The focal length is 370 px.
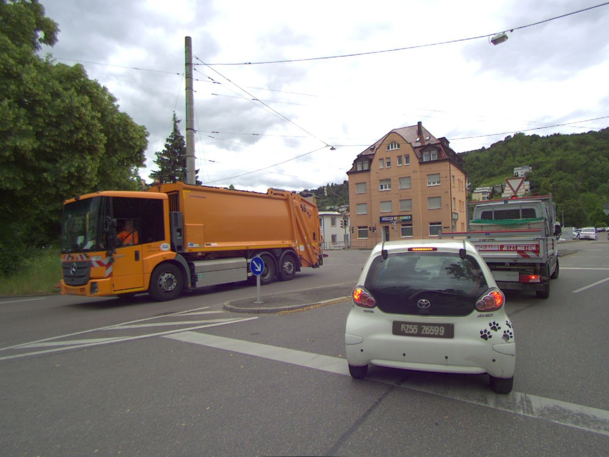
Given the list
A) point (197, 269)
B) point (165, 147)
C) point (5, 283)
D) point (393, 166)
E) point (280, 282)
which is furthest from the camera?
point (393, 166)

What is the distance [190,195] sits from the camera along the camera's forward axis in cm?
1099

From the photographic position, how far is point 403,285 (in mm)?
3712

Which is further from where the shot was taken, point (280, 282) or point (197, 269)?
point (280, 282)

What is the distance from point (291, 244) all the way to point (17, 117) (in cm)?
1070

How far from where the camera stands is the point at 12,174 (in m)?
13.7

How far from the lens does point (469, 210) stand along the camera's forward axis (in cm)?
1091

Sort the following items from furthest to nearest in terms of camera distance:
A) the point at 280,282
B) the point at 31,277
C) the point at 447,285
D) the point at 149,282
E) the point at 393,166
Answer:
1. the point at 393,166
2. the point at 31,277
3. the point at 280,282
4. the point at 149,282
5. the point at 447,285

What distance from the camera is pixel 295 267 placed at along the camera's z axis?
48.7ft

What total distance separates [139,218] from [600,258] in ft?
58.7

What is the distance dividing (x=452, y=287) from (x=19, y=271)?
58.6 ft

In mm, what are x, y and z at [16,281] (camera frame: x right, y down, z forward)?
(-10849, 1914, 14121)

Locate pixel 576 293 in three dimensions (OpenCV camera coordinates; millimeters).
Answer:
(6226, 1432, 8545)

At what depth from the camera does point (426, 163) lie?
53.8 meters

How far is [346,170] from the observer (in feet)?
197

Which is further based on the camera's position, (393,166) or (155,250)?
(393,166)

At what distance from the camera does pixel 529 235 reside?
9302 mm

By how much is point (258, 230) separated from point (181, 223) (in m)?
3.20

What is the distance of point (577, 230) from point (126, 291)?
66712mm

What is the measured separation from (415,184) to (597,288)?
4669 centimetres

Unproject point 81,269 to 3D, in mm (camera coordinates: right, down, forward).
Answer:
(-5832, 1041, 9785)

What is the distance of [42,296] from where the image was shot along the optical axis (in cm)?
1192

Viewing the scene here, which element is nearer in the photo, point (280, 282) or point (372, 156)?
point (280, 282)
